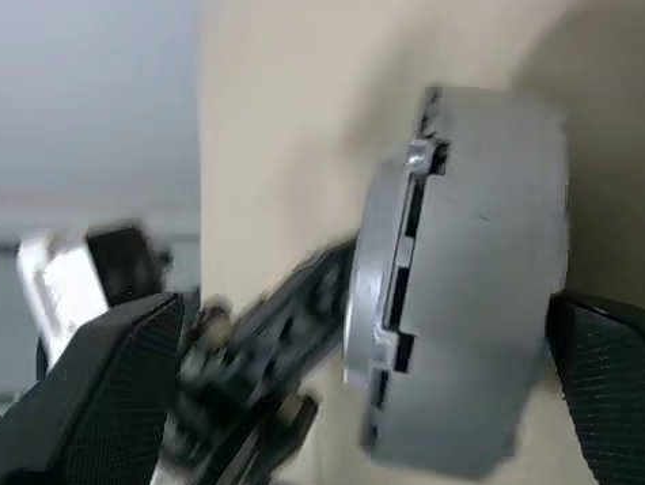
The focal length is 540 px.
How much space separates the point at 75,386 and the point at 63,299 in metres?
0.126

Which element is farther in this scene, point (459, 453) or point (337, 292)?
point (337, 292)

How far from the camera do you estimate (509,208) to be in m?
0.090

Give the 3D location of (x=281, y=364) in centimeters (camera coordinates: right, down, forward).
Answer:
(-1.3, 3.8, 16.6)

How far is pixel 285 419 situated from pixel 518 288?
109mm

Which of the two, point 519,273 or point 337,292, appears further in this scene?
point 337,292

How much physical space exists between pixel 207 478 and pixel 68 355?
11.0 centimetres

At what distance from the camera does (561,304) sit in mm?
93

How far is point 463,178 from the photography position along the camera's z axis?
0.302 feet

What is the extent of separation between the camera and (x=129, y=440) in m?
0.071

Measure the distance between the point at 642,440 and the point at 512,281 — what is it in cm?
2.8

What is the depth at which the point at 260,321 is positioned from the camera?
0.166 m

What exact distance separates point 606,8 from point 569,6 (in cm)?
1.2

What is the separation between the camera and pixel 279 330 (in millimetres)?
163

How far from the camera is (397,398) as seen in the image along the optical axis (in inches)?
3.64

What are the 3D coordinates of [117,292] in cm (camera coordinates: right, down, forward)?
(-7.0, 1.7, 17.9)

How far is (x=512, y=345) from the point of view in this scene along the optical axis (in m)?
0.088

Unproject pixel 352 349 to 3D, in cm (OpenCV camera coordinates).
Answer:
(0.5, 2.0, 9.9)

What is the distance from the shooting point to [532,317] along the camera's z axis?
8.8cm

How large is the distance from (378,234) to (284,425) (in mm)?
100
